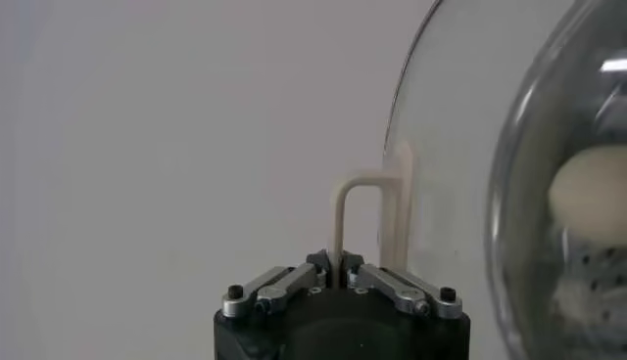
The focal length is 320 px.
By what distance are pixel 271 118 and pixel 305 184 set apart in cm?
10.3

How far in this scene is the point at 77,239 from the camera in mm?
493

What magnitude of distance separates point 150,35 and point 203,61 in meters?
0.079

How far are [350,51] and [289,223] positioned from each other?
0.253 m

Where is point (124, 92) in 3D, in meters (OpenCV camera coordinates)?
(-0.265, -0.124, 0.445)

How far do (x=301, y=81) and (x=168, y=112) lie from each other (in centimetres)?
18.9

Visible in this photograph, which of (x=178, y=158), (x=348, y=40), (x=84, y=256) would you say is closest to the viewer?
(x=348, y=40)

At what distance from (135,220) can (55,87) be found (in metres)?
0.218

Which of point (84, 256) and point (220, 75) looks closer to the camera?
point (220, 75)

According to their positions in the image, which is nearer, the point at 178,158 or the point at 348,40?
the point at 348,40

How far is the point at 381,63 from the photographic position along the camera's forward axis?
430 mm

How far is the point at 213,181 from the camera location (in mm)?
460

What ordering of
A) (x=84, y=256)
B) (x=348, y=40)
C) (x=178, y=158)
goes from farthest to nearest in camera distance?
1. (x=84, y=256)
2. (x=178, y=158)
3. (x=348, y=40)

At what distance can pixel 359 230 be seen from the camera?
49.9cm

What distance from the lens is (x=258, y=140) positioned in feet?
1.462

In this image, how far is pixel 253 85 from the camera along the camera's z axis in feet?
1.411

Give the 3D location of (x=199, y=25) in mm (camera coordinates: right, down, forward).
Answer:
(-152, -204, 420)

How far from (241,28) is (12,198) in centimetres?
43.6

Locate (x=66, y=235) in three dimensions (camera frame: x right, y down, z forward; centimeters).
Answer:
(-38.5, 8.3, 49.2)

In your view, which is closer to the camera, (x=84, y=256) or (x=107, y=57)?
(x=107, y=57)

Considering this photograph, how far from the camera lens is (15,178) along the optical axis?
1.584ft

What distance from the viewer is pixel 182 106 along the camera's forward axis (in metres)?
0.441

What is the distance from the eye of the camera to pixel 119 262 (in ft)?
1.639
